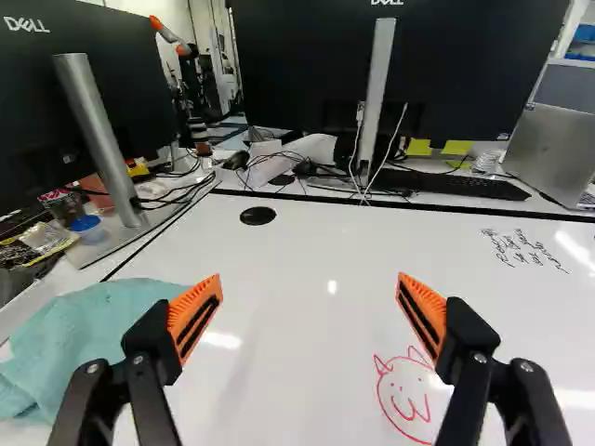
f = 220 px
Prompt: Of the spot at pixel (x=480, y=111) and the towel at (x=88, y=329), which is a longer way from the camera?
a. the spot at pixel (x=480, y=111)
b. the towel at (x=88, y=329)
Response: a

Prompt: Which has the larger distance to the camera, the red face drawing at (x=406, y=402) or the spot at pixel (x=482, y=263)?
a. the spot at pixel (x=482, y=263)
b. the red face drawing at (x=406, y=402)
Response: a

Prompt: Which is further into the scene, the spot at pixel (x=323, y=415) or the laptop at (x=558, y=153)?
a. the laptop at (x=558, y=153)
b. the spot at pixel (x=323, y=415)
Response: a

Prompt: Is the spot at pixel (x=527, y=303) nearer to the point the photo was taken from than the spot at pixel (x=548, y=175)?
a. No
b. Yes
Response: b

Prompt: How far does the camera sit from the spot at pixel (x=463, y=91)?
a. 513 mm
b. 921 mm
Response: a

